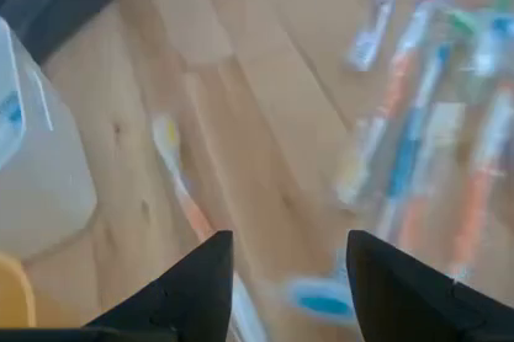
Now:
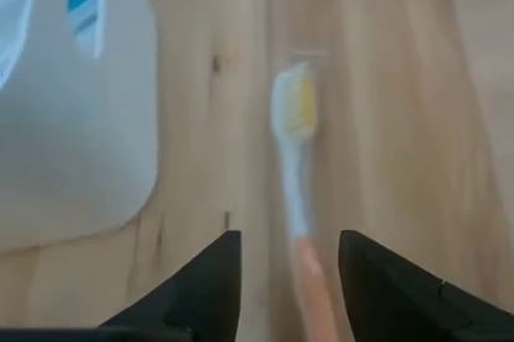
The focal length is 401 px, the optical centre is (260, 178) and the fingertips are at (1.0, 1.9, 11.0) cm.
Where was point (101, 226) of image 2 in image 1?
[68, 234]
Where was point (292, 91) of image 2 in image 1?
[163, 127]
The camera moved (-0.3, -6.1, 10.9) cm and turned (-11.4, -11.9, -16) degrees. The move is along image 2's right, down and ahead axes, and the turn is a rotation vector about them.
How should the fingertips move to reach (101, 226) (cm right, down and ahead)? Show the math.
Match in image 1: (68, 234)
Lens distortion: small
With the camera's turn undone = (68, 234) rotated by (11.4, 11.9, 16) degrees = (165, 113)
Shift in y = 113 - 226 = -113 px
Pixels from centre = 113 - 178 = -65 px
Depth = (focal length × move down - pixels from centre × move ahead) / shift = (401 × (-6.1) - (-65) × 10.9) / (-113) = (-2446.1 - (-708.5)) / (-113) = -1737.6 / (-113) = 15.4 cm
Right of the camera = (x - centre x) × depth / focal length = (101 - 260) × 15.4 / 401 = -6.1 cm
Down from the camera = (y - centre y) × depth / focal length = (226 - 178) × 15.4 / 401 = 1.8 cm
Offset = (right, down, depth) - fingertips = (-6.1, 1.8, 15.4) - (1.0, 1.9, 11.0) = (-7.1, -0.1, 4.4) cm
Between the fingers? no
